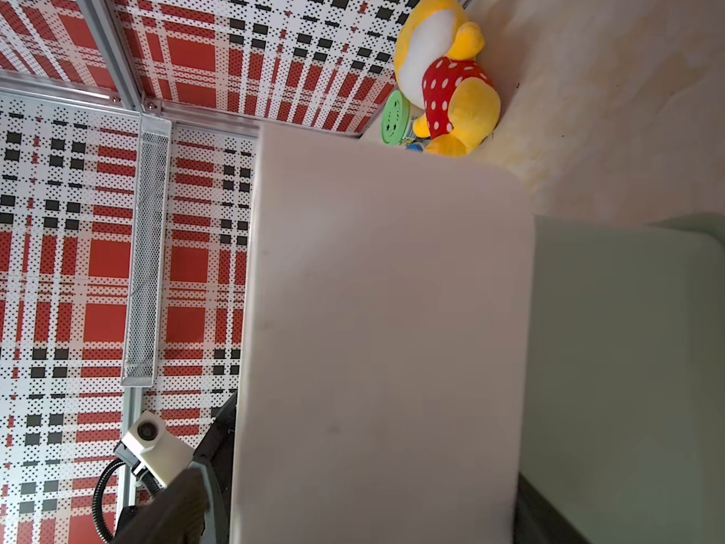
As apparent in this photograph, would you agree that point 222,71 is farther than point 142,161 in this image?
No

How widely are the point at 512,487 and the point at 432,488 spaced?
18 millimetres

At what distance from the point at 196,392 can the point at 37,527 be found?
0.335 m

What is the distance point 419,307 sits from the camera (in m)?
0.076

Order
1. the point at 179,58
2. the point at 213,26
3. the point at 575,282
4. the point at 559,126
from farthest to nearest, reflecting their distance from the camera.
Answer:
the point at 179,58
the point at 213,26
the point at 559,126
the point at 575,282

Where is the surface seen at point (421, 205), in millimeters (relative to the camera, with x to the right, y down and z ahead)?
(12, -13, 76)

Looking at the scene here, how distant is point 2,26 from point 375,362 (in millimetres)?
788

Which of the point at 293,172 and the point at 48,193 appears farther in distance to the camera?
the point at 48,193

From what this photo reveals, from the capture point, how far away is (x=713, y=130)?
231mm

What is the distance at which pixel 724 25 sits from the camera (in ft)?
0.761

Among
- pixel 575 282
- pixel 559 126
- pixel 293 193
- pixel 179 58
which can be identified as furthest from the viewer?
pixel 179 58

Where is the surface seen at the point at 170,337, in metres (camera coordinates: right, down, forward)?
(-0.391, 0.125, 0.713)

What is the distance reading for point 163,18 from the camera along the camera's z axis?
1.713 ft

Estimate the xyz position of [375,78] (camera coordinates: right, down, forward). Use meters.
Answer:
(0.022, -0.332, 0.690)

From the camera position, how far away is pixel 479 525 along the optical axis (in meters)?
0.079

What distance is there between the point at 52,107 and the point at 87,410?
543mm

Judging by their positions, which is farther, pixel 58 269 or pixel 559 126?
pixel 58 269

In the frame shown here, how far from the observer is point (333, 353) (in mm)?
73

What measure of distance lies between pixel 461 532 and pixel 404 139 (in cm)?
50.0

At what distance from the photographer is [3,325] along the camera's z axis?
2.001 ft

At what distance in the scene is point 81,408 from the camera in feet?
2.113

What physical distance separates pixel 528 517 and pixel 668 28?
314mm

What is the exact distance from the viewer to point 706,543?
123mm
